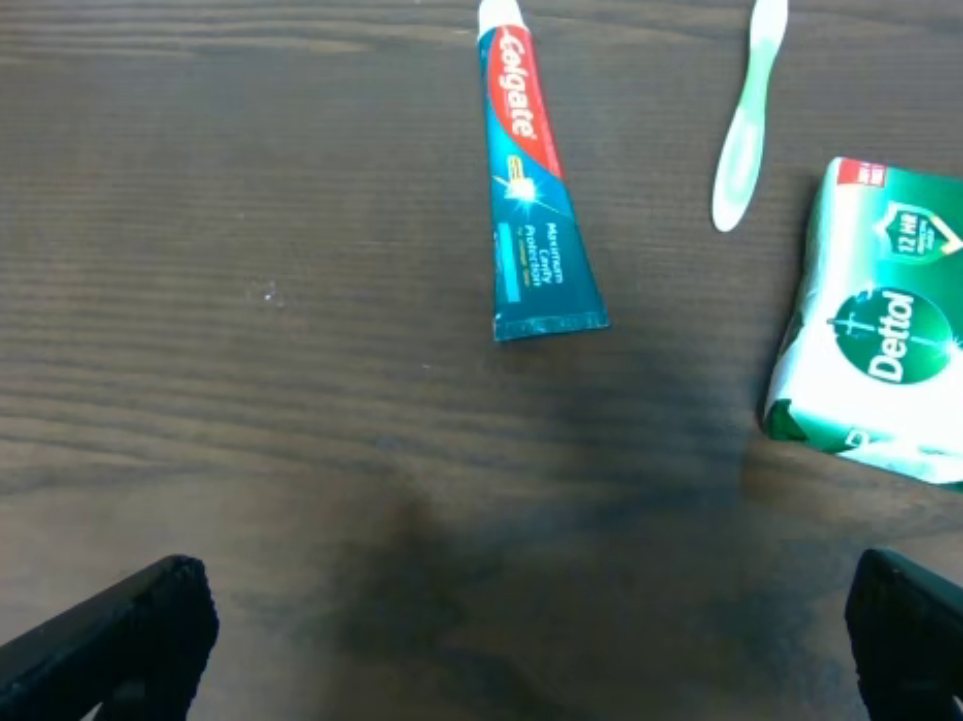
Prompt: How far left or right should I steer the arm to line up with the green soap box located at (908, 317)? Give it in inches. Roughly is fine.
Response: Estimate: 4in right.

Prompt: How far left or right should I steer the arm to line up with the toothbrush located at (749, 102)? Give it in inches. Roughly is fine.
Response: Estimate: 3in right.

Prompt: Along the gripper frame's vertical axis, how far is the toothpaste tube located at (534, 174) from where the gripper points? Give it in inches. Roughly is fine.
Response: Go 1in up.

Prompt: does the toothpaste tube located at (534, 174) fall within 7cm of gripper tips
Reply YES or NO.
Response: NO.

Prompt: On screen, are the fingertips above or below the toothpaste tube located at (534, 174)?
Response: In the image, the fingertips are below the toothpaste tube located at (534, 174).

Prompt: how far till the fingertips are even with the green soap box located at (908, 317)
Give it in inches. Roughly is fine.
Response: Approx. 3in.

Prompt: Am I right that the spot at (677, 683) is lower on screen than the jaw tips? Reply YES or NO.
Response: YES.

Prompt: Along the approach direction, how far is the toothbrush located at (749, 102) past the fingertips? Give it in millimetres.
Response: 181mm in the pointing direction.

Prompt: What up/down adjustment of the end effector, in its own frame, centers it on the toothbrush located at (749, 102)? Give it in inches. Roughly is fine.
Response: Go 2in up.

